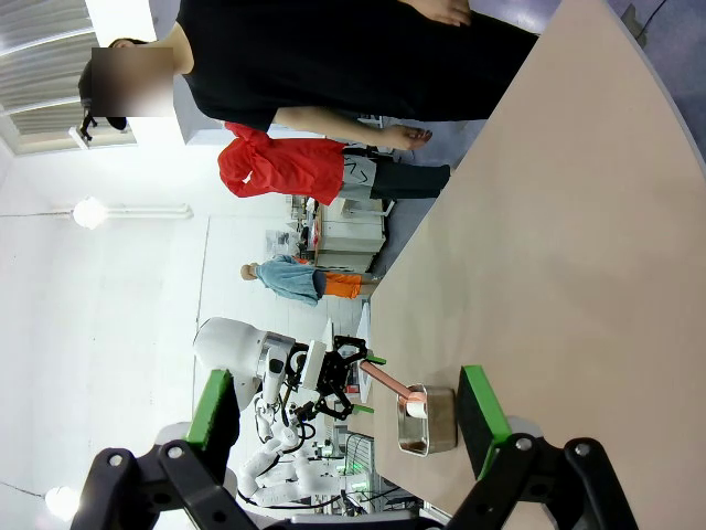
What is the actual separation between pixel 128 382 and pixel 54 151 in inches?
109.30

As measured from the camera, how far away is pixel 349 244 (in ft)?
16.656

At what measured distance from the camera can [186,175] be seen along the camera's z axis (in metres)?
4.290

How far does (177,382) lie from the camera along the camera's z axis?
425.4 centimetres

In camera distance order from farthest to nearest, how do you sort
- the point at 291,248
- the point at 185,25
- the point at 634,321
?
the point at 291,248 > the point at 185,25 > the point at 634,321

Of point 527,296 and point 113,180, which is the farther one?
point 113,180

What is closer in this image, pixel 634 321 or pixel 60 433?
pixel 634 321

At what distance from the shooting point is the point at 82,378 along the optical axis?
3.818m

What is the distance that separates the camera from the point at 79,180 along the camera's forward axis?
389.4 centimetres

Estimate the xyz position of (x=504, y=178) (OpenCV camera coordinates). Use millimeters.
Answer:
(204, -128, 512)

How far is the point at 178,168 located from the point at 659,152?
15.221 ft

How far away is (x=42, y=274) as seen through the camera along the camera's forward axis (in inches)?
155.88

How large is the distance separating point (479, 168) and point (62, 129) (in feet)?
15.223

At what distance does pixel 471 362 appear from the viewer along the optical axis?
594 millimetres

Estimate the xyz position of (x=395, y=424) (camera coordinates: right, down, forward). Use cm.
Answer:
(10.5, 39.7, 99.1)

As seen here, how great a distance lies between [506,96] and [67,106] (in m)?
4.398

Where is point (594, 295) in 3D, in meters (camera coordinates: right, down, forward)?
(0.229, 0.022, 0.337)

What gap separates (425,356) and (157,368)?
4.329 meters

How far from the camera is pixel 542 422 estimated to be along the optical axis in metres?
0.401

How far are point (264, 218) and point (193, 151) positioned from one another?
1615mm

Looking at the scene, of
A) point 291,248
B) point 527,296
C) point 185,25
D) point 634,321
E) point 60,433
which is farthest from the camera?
point 291,248

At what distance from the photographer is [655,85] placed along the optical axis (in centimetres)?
24.0

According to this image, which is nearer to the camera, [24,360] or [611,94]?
[611,94]
